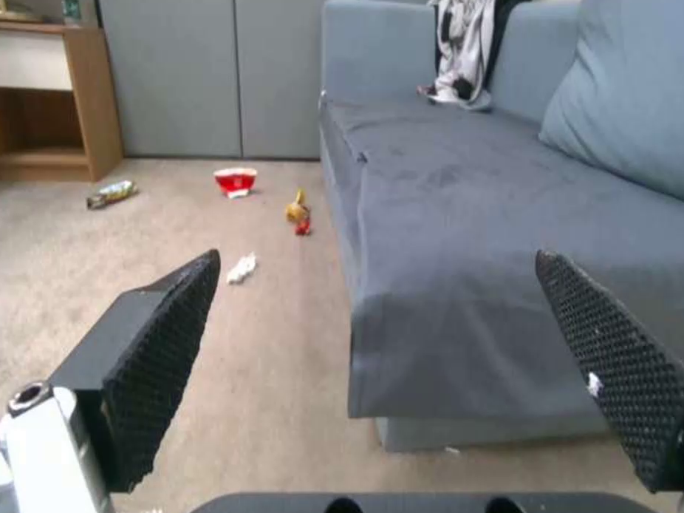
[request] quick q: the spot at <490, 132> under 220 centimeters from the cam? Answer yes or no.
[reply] yes
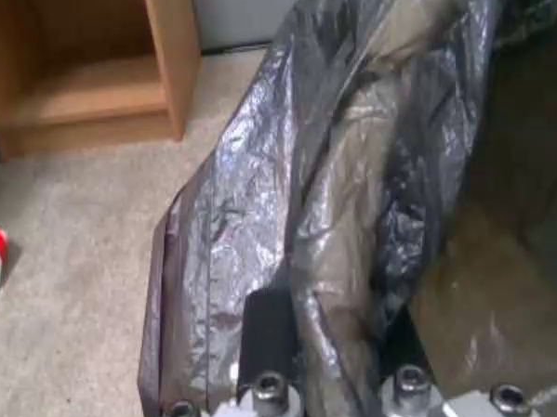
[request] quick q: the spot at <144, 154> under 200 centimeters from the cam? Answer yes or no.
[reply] yes
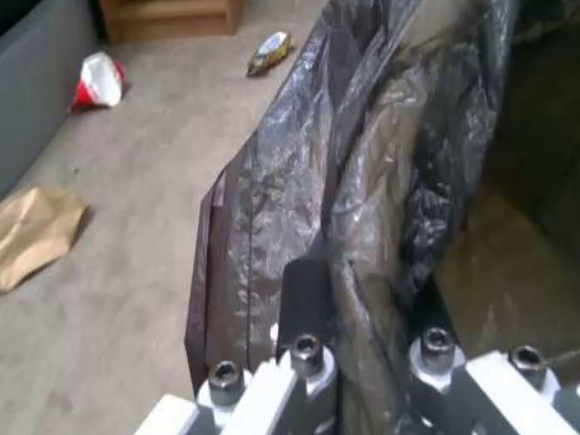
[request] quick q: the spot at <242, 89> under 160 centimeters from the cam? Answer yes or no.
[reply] yes
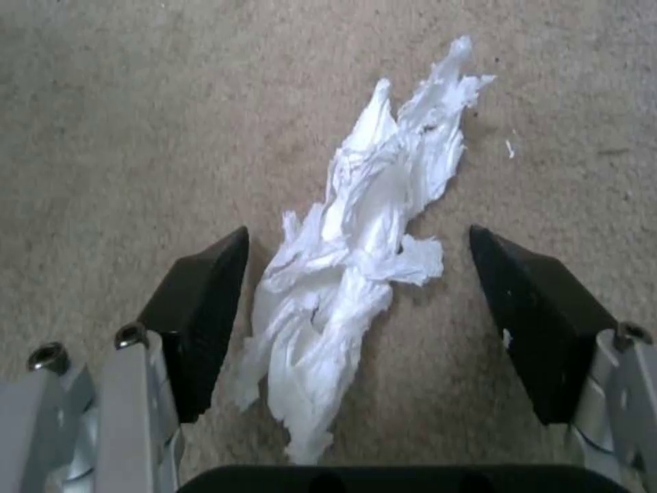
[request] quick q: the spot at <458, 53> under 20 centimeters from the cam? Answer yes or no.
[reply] yes
